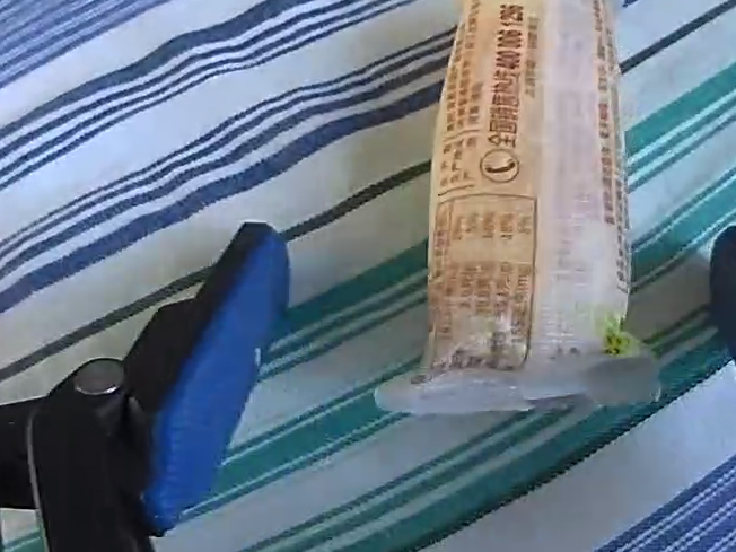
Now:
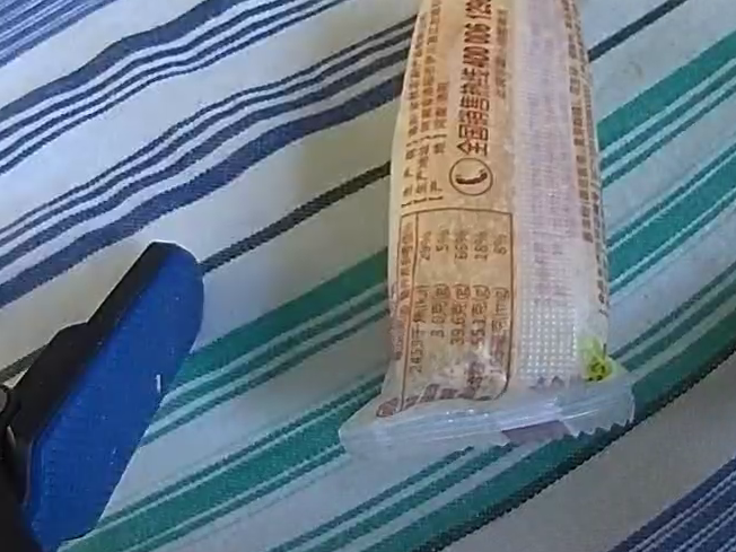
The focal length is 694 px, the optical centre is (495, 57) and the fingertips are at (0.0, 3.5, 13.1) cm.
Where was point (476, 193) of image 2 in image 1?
[504, 180]
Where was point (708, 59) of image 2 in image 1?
out of view
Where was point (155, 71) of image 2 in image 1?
[212, 67]
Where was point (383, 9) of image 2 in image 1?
[432, 17]
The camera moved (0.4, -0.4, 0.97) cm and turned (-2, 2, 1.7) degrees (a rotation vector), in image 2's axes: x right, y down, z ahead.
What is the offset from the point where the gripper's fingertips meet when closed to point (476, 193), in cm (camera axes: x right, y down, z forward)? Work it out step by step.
Same point in image 1: (504, 180)
Lens distortion: small
Without the rotation = (504, 180) rotated by (2, -2, -1.7) degrees = (483, 155)
Shift in y = 155 - 193 = -38 px
Pixels from centre = 155 - 57 = 98 px
Depth = (focal length * move down - pixels from centre * move ahead) / shift = (694 * (-0.4) - 98 * 0.97) / (-38) = (-277.6 - 95.06) / (-38) = -372.66 / (-38) = 9.8 cm
Right of the camera = (x - centre x) * depth / focal length = (476 - 495) * 9.8 / 694 = -0.3 cm
Down from the camera = (y - centre y) * depth / focal length = (193 - 57) * 9.8 / 694 = 1.9 cm
Offset = (right, down, depth) - fingertips = (-0.3, 1.9, 9.8) - (0.0, 3.5, 13.1) = (-0.3, -1.6, -3.3) cm
Between the fingers? no
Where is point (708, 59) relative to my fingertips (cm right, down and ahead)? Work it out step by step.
Same point in image 1: out of view, so can't triangulate
Depth ~ 14.2 cm
Right of the camera = (x - centre x) * depth / focal length = (708 - 495) * 14.2 / 694 = 4.4 cm
Down from the camera = (y - centre y) * depth / focal length = (59 - 57) * 14.2 / 694 = 0.0 cm
Offset = (right, down, depth) - fingertips = (4.4, 0.0, 14.2) - (0.0, 3.5, 13.1) = (4.4, -3.5, 1.1) cm
Between the fingers? no
